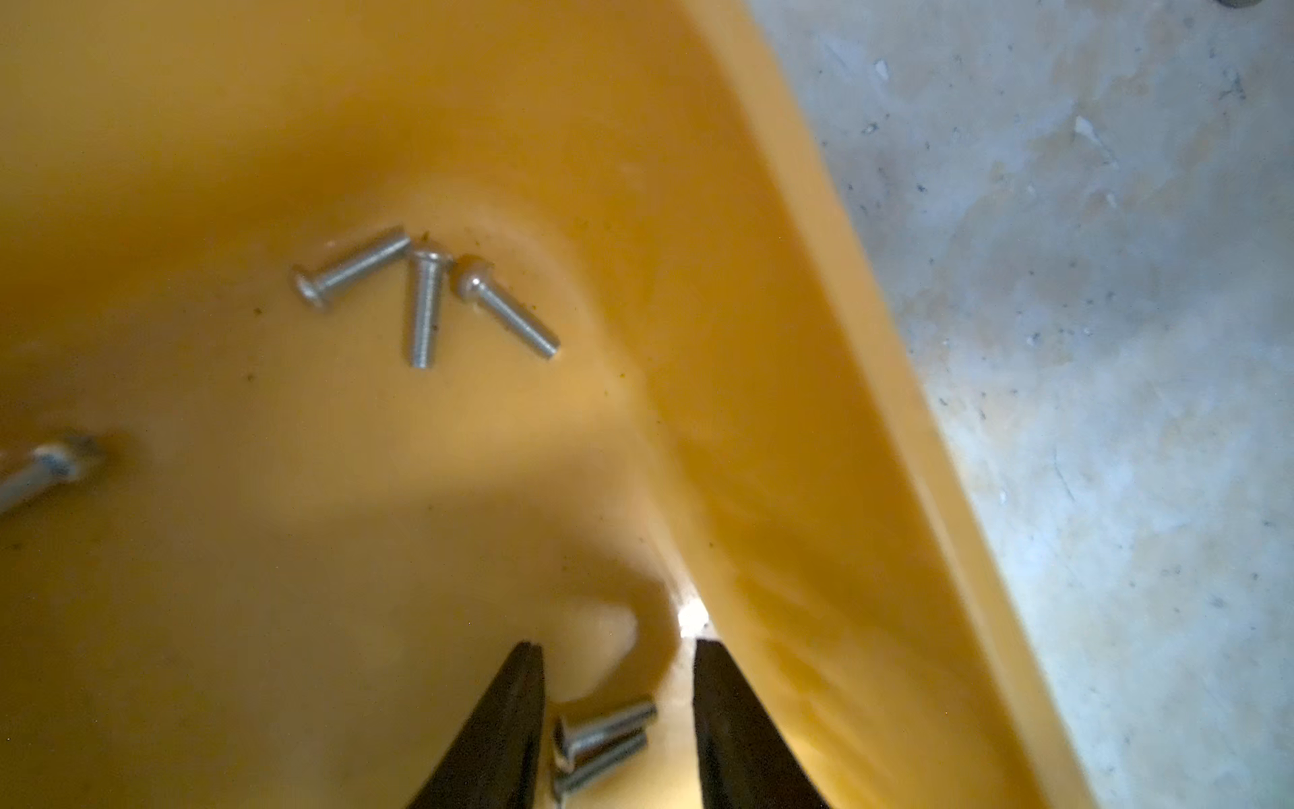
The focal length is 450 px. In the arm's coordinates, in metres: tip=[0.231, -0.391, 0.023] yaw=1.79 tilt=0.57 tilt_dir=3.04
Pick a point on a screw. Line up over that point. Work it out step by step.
Screw: at (474, 284)
Spot straight below the gripper: (629, 643)
Gap right in the picture ≈ -0.035 m
Gap up in the picture ≈ 0.073 m
Picture right, in the arm's axes = (cos(yaw), sin(yaw)) = (cos(1.79), sin(1.79)) = (-0.217, 0.976)
Picture up, in the arm's axes = (-sin(yaw), cos(yaw)) = (-0.976, -0.217)
Move = gap right · picture right + gap up · picture up = -0.035 · (-0.217, 0.976) + 0.073 · (-0.976, -0.217) = (-0.064, -0.050) m
Target = tip + move = (0.231, -0.391) + (-0.064, -0.050) = (0.167, -0.441) m
Distance to move = √((-0.064)² + (-0.050)²) = 0.081 m
Lined up before the move (within 0.02 m)? 0.081 ≥ 0.02, so no
